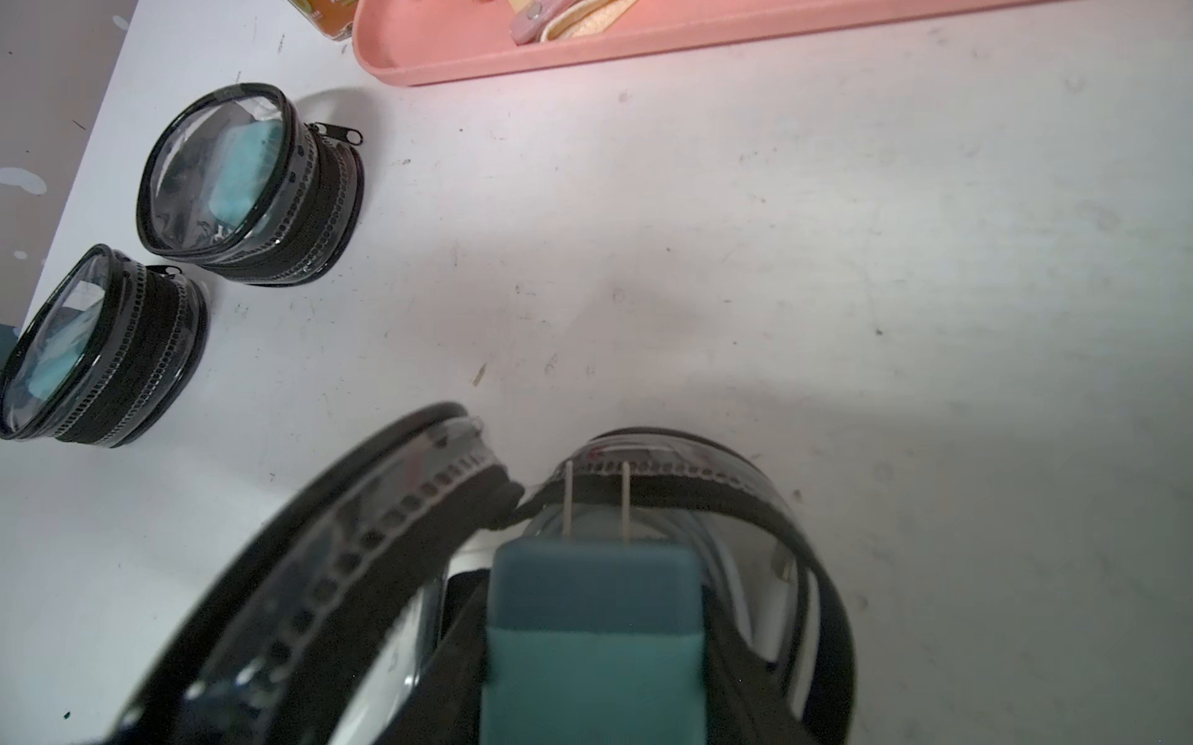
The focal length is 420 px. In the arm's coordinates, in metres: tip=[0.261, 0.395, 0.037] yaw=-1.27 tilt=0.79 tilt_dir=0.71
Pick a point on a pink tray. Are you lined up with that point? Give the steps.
Pink tray: at (645, 44)
Going straight down, the gripper lands at: (595, 606)
Gap right in the image ≈ 0.011 m
Gap up in the image ≈ 0.163 m
Image right, in the arm's axes = (cos(yaw), sin(yaw)) = (cos(-1.27), sin(-1.27)) = (0.296, -0.955)
Image up, in the arm's axes = (-sin(yaw), cos(yaw)) = (0.955, 0.296)
Move = gap right × image right + gap up × image up = 0.011 × (0.296, -0.955) + 0.163 × (0.955, 0.296) = (0.159, 0.038) m
New position = tip + move = (0.261, 0.395) + (0.159, 0.038) = (0.420, 0.433) m
Distance to move = √(0.159² + 0.038²) = 0.163 m
Lined up (within 0.02 m)? 0.163 ≥ 0.02, so no
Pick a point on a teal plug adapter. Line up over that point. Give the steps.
Teal plug adapter: at (594, 581)
Going straight down, the gripper lands at: (595, 606)
Gap right in the image ≈ 0.008 m
Gap up in the image ≈ 0.009 m
Image right, in the arm's axes = (cos(yaw), sin(yaw)) = (cos(-1.27), sin(-1.27)) = (0.296, -0.955)
Image up, in the arm's axes = (-sin(yaw), cos(yaw)) = (0.955, 0.296)
Move = gap right × image right + gap up × image up = 0.008 × (0.296, -0.955) + 0.009 × (0.955, 0.296) = (0.011, -0.005) m
New position = tip + move = (0.261, 0.395) + (0.011, -0.005) = (0.272, 0.390) m
Distance to move = √(0.011² + (-0.005)²) = 0.012 m
Already lined up (within 0.02 m)? 0.012 < 0.02, so yes
